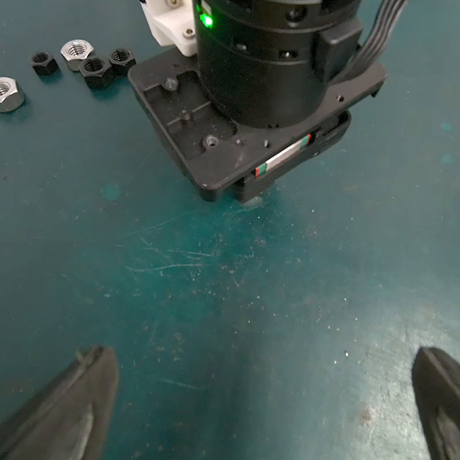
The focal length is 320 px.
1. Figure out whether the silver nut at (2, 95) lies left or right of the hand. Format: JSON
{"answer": "left"}
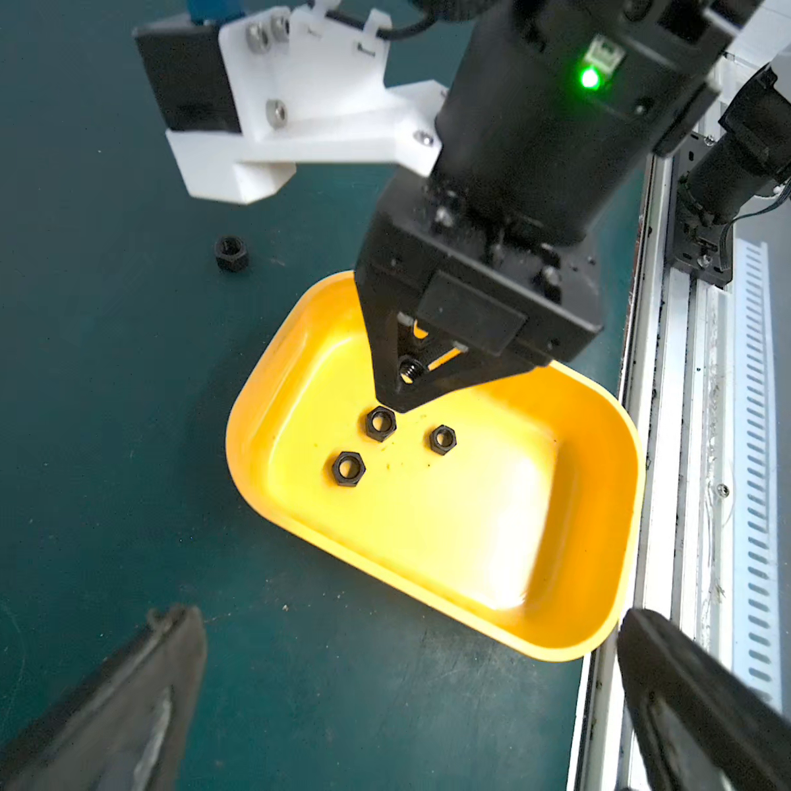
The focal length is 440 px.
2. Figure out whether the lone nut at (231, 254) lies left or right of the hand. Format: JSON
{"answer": "left"}
